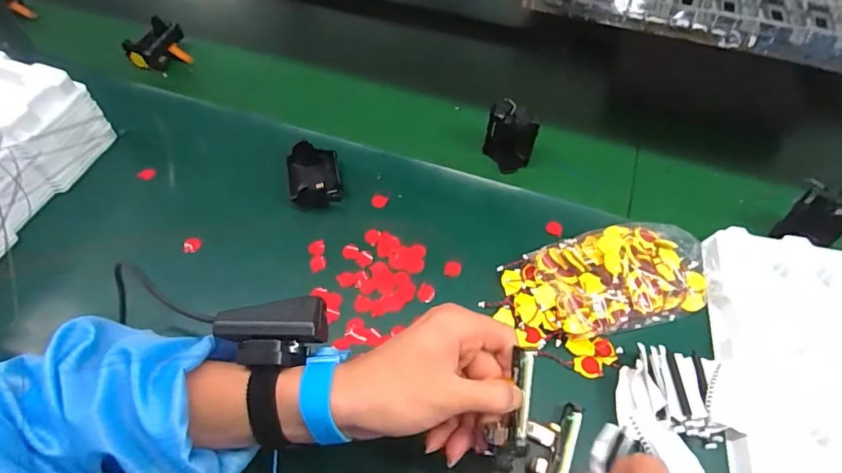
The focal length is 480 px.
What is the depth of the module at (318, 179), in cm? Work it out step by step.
Opposite edges: (307, 140), (307, 209)
Real size ≈ 7.5 cm
Size in the image = 209 − 140 = 69 px
Depth = focal length × real size / size in the image = 480 × 7.5 / 69 = 52.2 cm
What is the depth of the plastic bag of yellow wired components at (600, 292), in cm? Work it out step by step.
Opposite edges: (496, 313), (702, 271)
Real size ≈ 19.5 cm
Size in the image = √((702 − 496)² + (313 − 271)²) = 210 px
Depth = focal length × real size / size in the image = 480 × 19.5 / 210 = 44.6 cm
